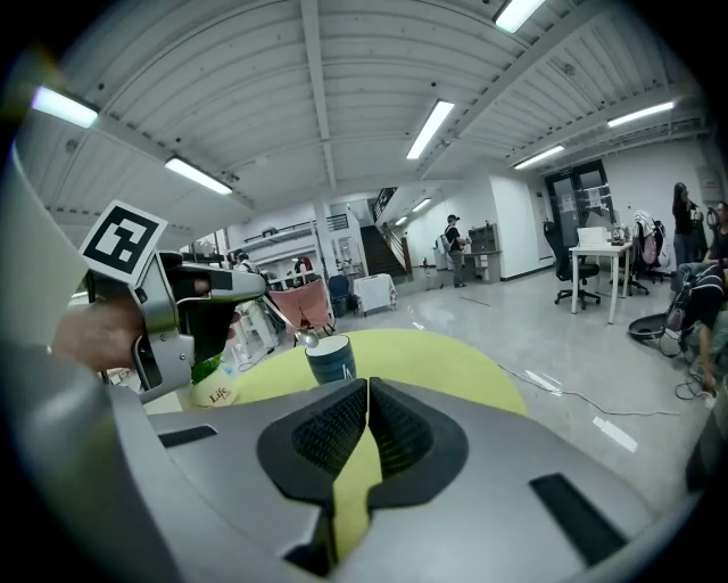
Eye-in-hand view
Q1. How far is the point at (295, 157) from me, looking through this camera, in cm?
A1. 244.6

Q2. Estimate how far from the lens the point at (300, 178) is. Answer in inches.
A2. 124.1

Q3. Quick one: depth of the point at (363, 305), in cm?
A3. 322.5

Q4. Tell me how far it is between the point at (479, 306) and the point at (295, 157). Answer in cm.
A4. 410.2

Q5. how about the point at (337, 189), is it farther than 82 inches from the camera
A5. yes

